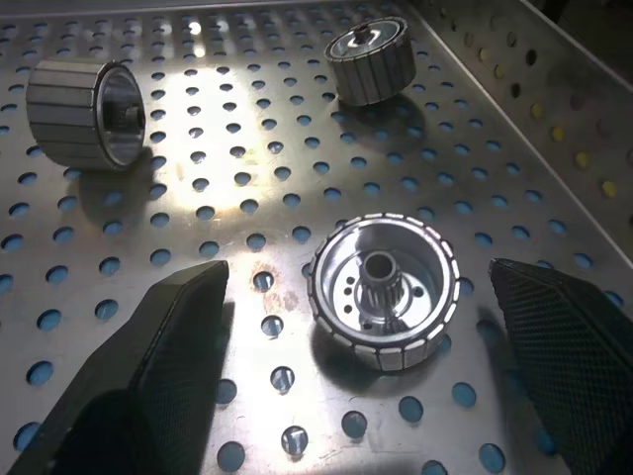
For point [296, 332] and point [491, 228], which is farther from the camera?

point [491, 228]

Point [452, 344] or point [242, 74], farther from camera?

point [242, 74]

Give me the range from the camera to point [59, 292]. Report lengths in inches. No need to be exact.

4

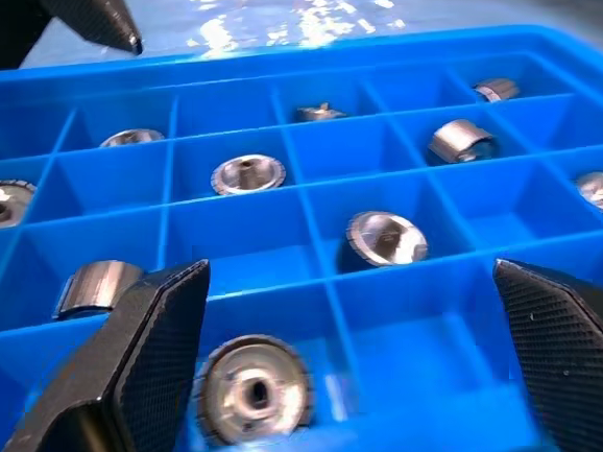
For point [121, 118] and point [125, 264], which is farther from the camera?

point [121, 118]

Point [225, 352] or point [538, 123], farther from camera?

point [538, 123]

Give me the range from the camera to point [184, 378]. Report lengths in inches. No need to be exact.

3

